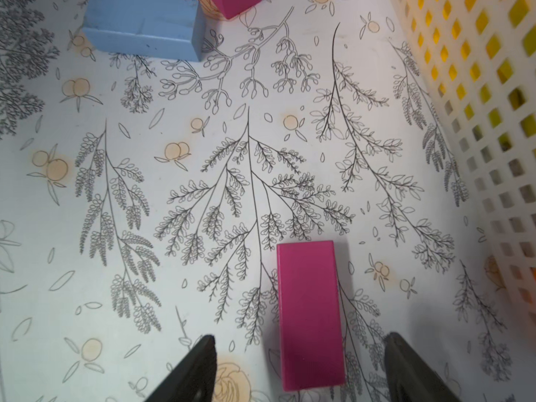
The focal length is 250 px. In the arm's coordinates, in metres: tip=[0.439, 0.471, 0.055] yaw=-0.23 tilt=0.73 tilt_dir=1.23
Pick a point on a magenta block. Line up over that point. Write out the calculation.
Magenta block: at (310, 317)
Spot straight below the gripper: (294, 336)
Offset right in the image ≈ 0.007 m
Offset up in the image ≈ 0.008 m
Image right, in the arm's axes = (cos(yaw), sin(yaw)) = (cos(-0.23), sin(-0.23)) = (0.974, -0.228)
Image up, in the arm's axes = (-sin(yaw), cos(yaw)) = (0.228, 0.974)
Move = offset right * image right + offset up * image up = 0.007 * (0.974, -0.228) + 0.008 * (0.228, 0.974) = (0.009, 0.006) m
Goal = tip + move = (0.439, 0.471) + (0.009, 0.006) = (0.448, 0.477) m
Length of the move = sqrt(0.009^2 + 0.006^2) = 0.011 m
Already lined up (within 0.02 m)? 0.011 < 0.02, so yes
